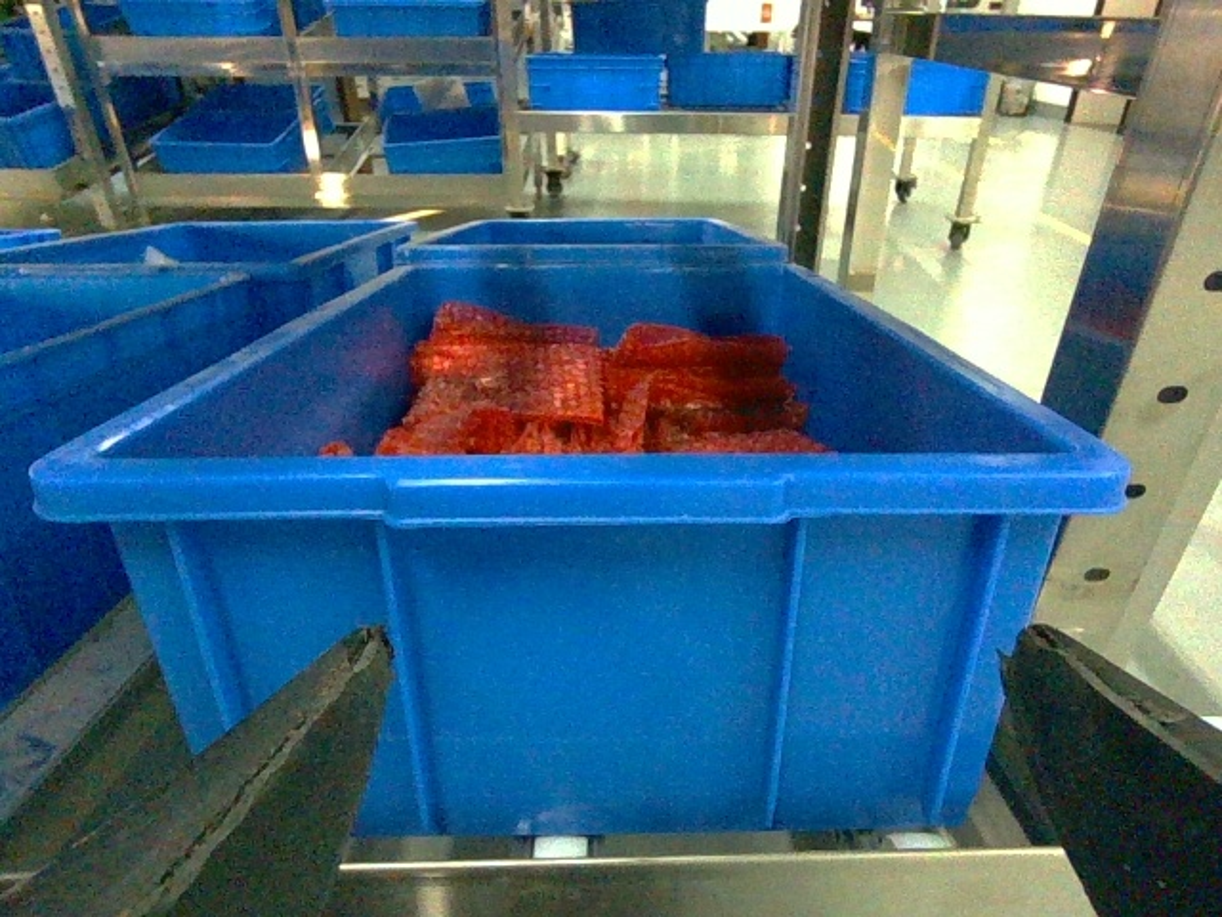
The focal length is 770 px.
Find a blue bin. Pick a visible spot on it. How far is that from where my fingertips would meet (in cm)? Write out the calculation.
Where the fingertips would meet: at (692, 647), depth ≈ 10.1 cm
Blue bin: at (575, 497), depth ≈ 22.8 cm
Ahead = object depth − fingertip depth = 22.8 − 10.1 = 12.7 cm
Right of the fingertips ≈ -2.3 cm
Down from the fingertips ≈ -1.6 cm
Total distance = √(ahead² + right² + down²) = √(12.7² + (-2.3)² + (-1.6)²) = 13.0 cm
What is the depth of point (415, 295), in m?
0.638
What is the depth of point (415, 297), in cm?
63.7
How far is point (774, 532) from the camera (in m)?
0.247
